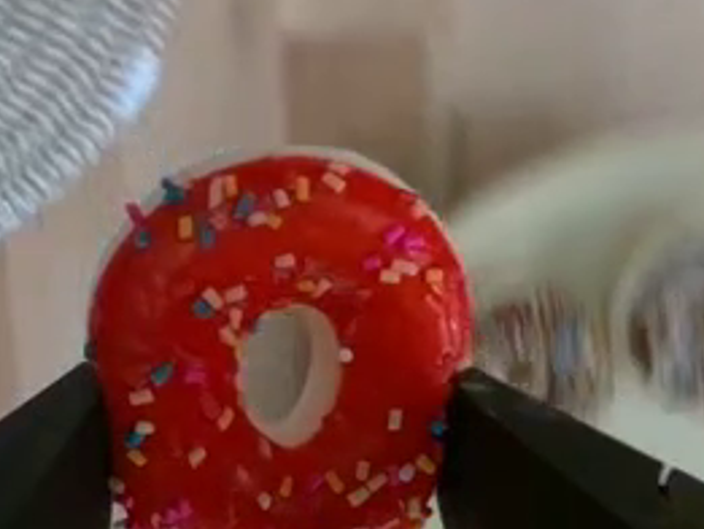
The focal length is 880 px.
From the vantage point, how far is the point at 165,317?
88mm

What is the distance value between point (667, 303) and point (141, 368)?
171mm

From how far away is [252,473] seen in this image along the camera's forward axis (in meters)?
0.091

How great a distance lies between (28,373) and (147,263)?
0.524ft

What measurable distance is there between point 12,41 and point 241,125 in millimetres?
62

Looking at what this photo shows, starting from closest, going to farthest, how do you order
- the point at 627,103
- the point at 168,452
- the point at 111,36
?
the point at 168,452 → the point at 111,36 → the point at 627,103

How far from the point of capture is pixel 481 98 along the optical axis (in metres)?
0.231

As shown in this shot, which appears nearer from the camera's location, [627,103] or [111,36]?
[111,36]

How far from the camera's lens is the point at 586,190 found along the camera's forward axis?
8.64 inches

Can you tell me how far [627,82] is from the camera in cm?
23.4

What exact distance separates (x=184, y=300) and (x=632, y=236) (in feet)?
0.527

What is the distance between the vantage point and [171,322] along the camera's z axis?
0.287 feet

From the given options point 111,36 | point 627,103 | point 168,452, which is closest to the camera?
point 168,452

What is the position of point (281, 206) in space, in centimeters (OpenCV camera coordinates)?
(-0.7, -0.6, 8.9)

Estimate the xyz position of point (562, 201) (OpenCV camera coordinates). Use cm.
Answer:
(4.8, -1.5, 21.9)

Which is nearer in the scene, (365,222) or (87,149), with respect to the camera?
(365,222)

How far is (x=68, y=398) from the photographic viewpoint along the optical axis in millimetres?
89

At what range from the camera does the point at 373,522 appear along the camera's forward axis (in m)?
0.096

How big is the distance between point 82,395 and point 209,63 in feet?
0.482

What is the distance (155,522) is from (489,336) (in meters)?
0.144

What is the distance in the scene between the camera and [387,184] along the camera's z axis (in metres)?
0.094

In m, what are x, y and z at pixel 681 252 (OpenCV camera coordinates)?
(0.077, -0.003, 0.226)
